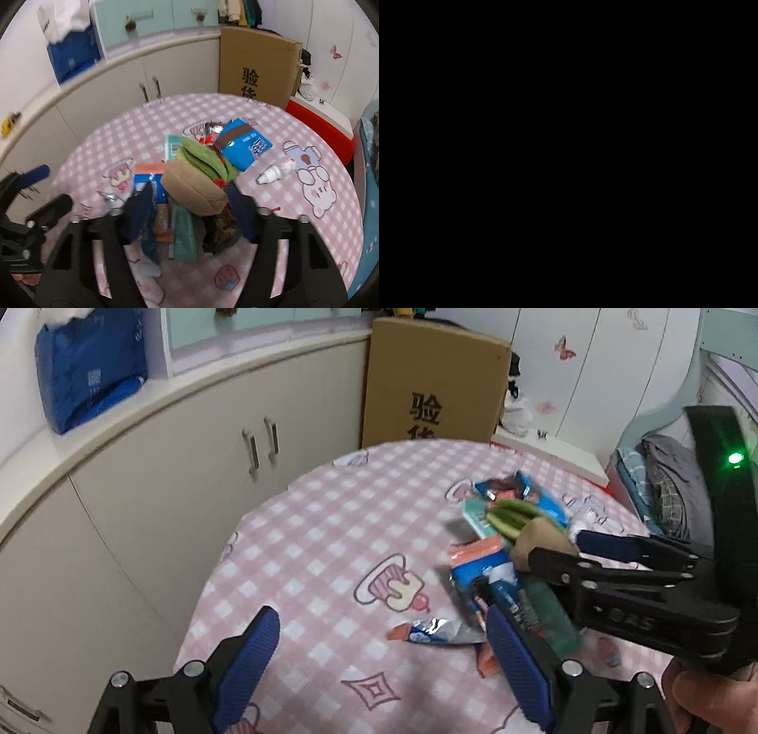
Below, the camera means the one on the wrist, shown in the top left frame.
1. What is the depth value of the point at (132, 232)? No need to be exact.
I'd say 7 cm.
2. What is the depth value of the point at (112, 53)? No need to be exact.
I'd say 47 cm.
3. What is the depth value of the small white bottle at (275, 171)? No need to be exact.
I'd say 16 cm.
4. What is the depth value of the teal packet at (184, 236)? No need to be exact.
I'd say 13 cm.
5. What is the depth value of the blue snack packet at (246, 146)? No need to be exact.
I'd say 16 cm.
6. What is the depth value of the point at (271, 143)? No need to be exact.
I'd say 19 cm.
